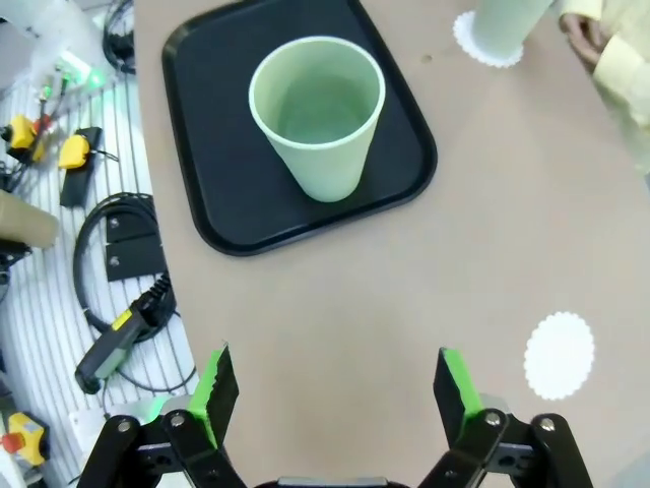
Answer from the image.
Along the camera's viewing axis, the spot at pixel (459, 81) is 15.1 in out.
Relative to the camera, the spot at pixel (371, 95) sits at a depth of 9.4 in.
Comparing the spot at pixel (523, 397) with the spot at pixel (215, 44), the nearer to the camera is the spot at pixel (523, 397).
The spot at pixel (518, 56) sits 15.1 in from the camera.
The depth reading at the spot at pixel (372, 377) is 13.8 in.
